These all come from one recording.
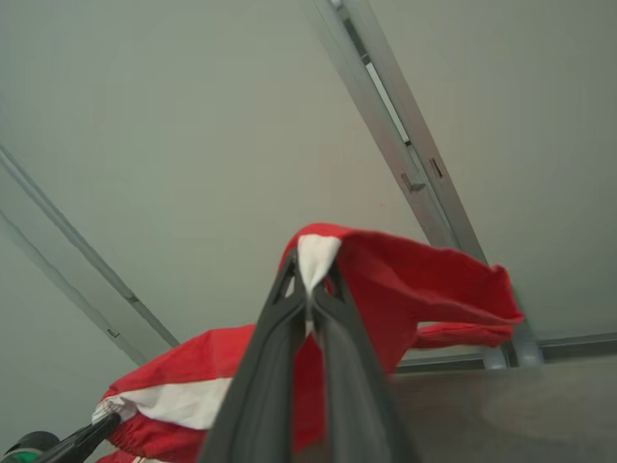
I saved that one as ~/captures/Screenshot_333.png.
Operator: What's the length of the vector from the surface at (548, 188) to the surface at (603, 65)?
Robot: ~16.3 cm
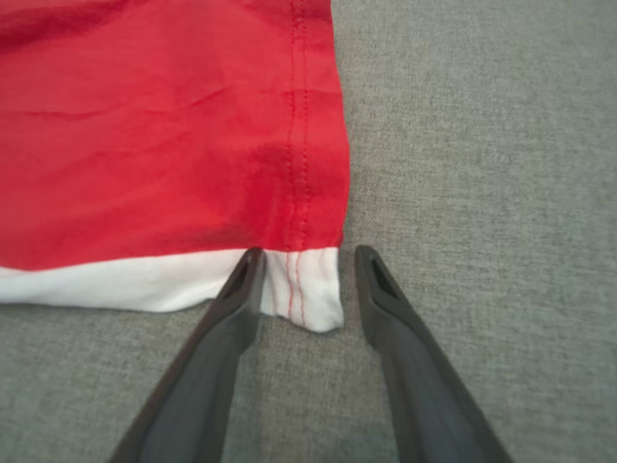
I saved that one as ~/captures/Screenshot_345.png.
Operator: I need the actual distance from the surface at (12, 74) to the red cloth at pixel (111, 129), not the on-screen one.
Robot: ~8.3 cm
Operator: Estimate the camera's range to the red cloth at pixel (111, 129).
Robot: ~12.4 cm
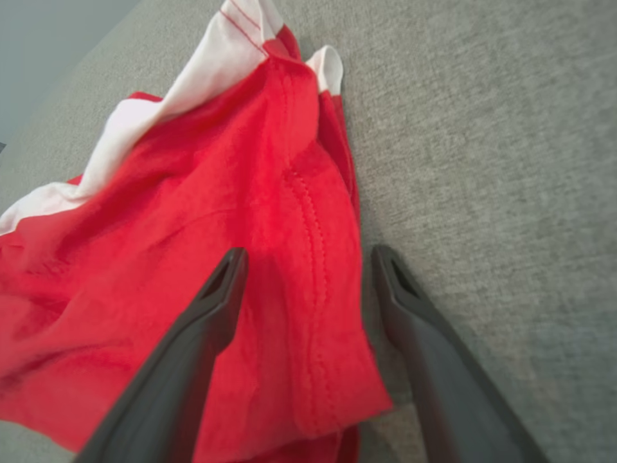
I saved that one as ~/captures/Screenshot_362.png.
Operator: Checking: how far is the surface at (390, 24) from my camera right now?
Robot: ~10.7 cm
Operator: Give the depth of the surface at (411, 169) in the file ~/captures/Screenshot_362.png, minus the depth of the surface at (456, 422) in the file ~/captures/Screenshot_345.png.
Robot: 3.8 cm
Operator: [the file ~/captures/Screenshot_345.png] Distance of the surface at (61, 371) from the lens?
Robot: ~8.8 cm
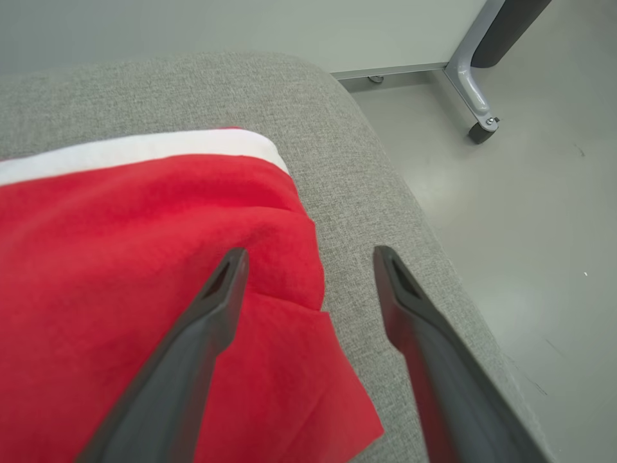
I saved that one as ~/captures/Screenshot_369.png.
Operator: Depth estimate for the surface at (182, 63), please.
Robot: ~19.3 cm
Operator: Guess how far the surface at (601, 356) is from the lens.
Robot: ~58.0 cm
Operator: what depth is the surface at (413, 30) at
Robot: ~64.6 cm
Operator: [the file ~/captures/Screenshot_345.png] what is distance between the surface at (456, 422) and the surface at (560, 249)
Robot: ~6.6 cm
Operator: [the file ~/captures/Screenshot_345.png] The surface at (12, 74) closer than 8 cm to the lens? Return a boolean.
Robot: false
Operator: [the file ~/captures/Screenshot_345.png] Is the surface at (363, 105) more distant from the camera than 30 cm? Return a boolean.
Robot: false
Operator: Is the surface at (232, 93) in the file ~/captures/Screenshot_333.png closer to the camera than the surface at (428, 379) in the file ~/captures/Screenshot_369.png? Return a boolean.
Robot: false
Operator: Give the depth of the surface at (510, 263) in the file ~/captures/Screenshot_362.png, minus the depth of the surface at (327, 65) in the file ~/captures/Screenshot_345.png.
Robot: -4.2 cm
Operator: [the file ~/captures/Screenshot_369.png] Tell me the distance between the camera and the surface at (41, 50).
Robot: ~41.9 cm
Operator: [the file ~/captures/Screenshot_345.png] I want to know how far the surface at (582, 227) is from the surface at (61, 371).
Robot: ~16.1 cm
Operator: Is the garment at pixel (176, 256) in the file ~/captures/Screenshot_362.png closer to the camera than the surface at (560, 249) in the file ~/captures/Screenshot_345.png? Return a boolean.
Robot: false
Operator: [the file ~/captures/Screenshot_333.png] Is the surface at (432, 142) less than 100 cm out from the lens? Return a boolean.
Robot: true
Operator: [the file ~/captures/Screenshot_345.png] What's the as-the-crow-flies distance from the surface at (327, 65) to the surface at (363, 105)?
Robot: ~2.0 cm
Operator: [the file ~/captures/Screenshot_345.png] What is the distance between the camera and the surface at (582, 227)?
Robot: ~9.6 cm
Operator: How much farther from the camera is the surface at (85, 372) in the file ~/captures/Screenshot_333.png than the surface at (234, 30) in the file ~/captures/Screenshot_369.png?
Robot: 38.6 cm
